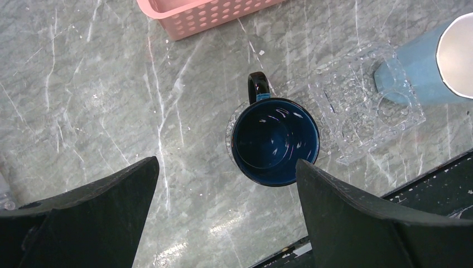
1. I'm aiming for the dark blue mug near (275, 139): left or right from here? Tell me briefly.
The dark blue mug near (275, 139) is positioned to the gripper's right.
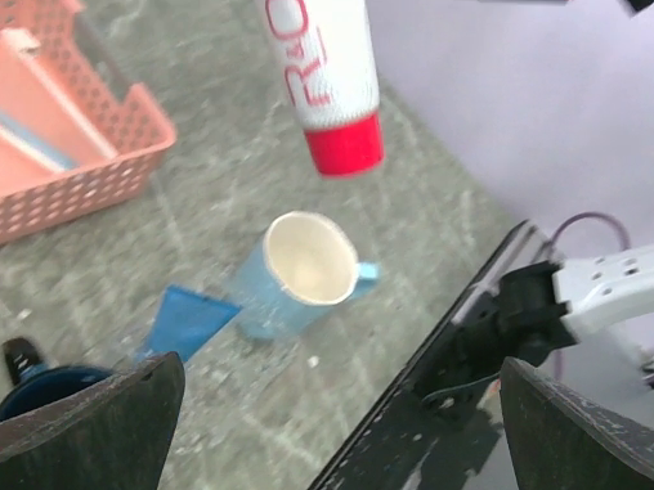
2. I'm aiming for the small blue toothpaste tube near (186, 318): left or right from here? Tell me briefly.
The small blue toothpaste tube near (186, 318) is positioned to the gripper's left.
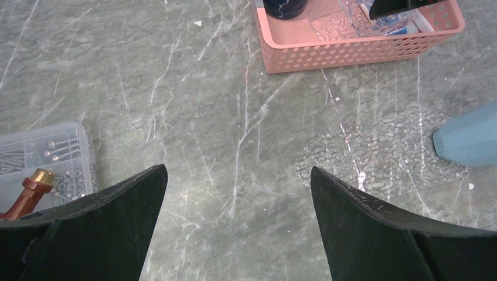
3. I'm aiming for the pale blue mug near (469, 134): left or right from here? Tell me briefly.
The pale blue mug near (469, 134) is positioned to the gripper's right.
